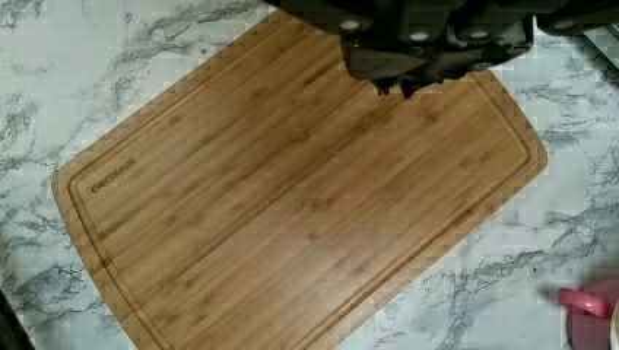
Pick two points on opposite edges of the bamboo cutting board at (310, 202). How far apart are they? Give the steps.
Physical span ≈ 29.4 cm
Endpoints: (207, 61), (384, 304)
Apparent span = √((384 - 207)² + (304 - 61)²) = 301 px
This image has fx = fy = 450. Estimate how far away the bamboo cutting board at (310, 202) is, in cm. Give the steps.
Depth = focal length × physical span / apparent span = 450 × 29.4 / 301 = 44.0 cm
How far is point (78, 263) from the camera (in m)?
0.427
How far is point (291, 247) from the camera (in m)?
0.418
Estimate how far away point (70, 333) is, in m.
0.413
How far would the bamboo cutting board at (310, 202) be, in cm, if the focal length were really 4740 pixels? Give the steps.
Depth = focal length × physical span / apparent span = 4740 × 29.4 / 301 = 463.0 cm
